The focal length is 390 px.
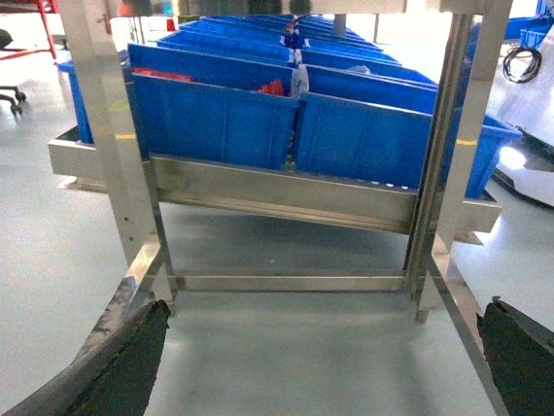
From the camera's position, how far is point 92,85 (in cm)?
69.0

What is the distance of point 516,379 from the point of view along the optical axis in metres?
0.083

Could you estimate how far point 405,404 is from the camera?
2.284 ft

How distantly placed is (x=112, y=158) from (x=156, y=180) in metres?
0.113

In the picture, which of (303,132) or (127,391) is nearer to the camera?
(127,391)

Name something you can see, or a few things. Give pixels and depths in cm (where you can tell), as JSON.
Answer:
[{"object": "white machine", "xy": [551, 109]}, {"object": "steel rack", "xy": [281, 191], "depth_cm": 85.4}]

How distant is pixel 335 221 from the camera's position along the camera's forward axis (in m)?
0.888

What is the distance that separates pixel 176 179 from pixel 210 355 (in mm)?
378

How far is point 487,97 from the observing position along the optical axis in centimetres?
63.9

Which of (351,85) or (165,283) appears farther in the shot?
(351,85)

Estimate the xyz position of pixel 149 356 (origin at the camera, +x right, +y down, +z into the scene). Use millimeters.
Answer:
(-30, 35, 92)

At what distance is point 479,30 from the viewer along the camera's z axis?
576 mm

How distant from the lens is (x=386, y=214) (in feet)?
2.887

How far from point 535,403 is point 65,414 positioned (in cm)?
9.0

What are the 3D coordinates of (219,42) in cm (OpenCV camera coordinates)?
(-21.5, -61.7, 148.1)

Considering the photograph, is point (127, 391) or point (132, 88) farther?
point (132, 88)

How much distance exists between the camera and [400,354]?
0.798 meters

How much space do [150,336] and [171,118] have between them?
79.5cm
